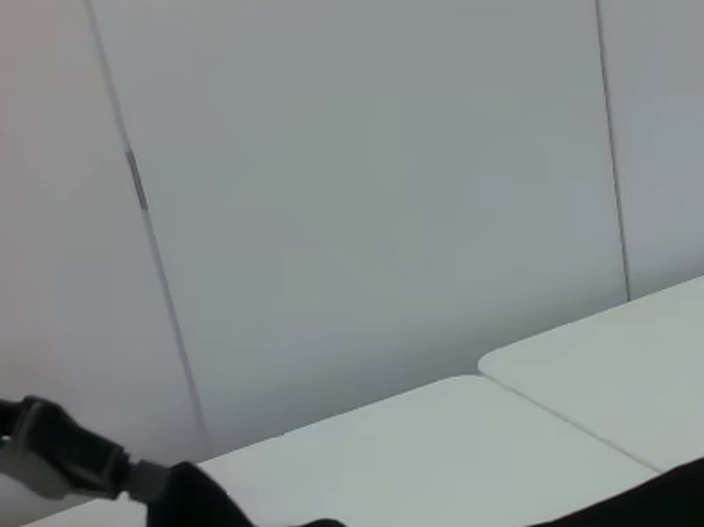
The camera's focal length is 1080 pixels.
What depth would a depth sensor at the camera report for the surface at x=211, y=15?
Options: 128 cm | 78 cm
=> 78 cm
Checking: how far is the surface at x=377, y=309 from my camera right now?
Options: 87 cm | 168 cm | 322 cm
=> 87 cm
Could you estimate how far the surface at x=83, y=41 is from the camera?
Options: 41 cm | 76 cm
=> 76 cm
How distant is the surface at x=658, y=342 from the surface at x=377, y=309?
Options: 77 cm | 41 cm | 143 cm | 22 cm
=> 22 cm
